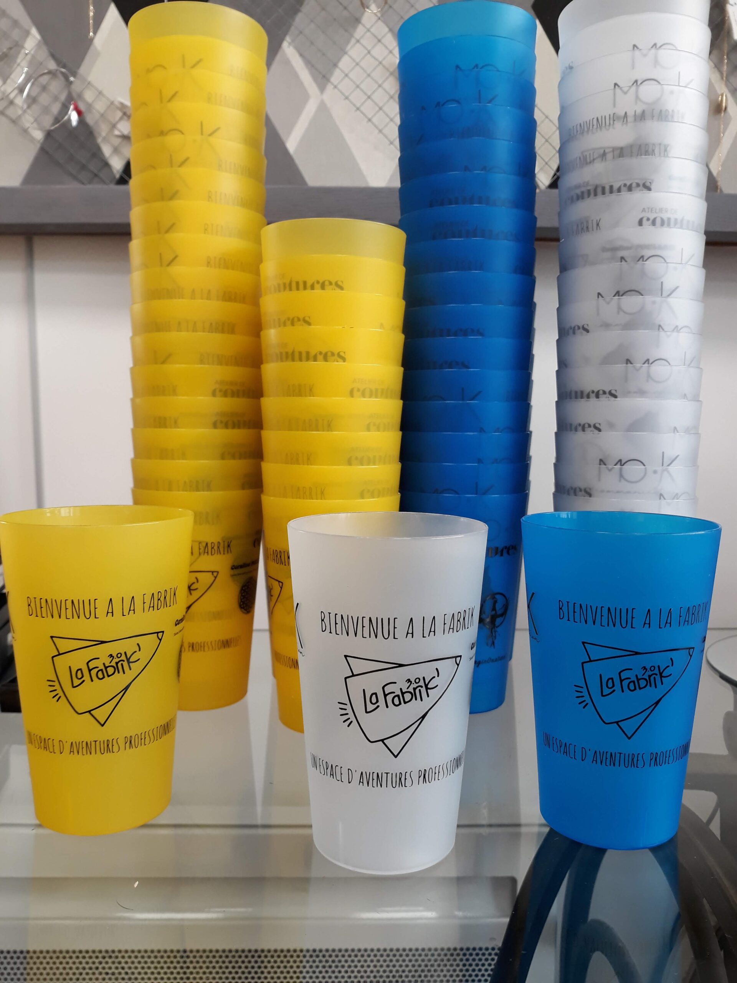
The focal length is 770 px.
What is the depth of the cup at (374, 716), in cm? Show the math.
Edges: (385, 513), (385, 875)
True size ≈ 13.8 cm
Size in pixels = 875 - 513 = 362 px
Distance = focal length × true size / size in pixels = 770 × 13.8 / 362 = 29.4 cm
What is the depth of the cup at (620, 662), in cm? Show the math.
Edges: (620, 512), (620, 851)
True size ≈ 13.7 cm
Size in pixels = 851 - 512 = 339 px
Distance = focal length × true size / size in pixels = 770 × 13.7 / 339 = 31.1 cm
